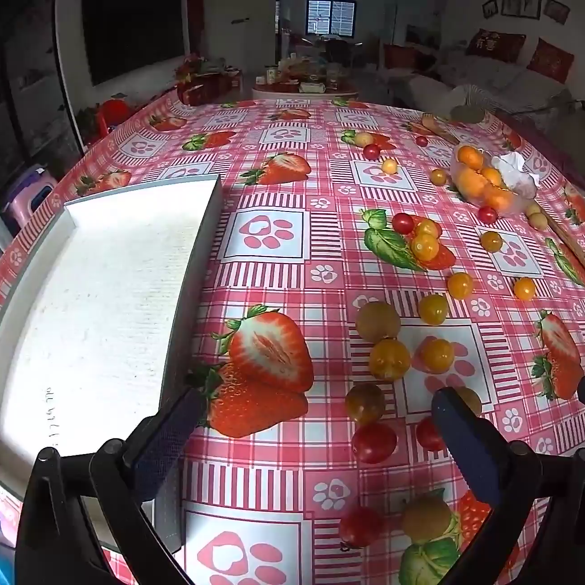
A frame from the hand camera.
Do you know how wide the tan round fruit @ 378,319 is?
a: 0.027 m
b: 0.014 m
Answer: a
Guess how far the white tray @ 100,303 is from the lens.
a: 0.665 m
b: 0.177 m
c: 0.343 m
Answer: b
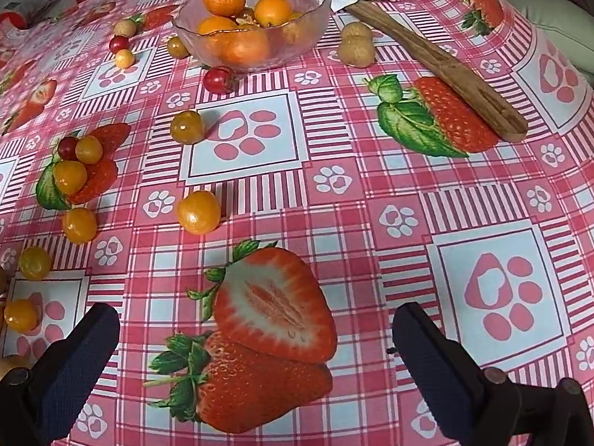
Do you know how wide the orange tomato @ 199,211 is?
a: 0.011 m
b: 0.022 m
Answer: b
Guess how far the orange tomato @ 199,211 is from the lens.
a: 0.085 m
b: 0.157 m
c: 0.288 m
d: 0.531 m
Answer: b
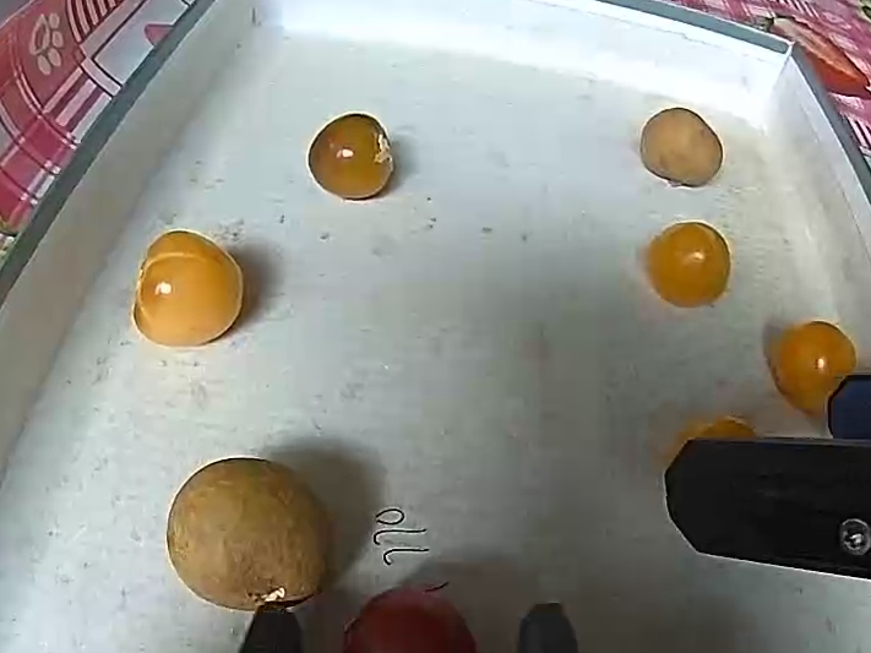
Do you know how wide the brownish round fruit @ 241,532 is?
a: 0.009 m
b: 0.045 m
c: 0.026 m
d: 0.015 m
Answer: c
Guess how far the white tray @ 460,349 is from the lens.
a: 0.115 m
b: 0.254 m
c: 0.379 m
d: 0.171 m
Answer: d
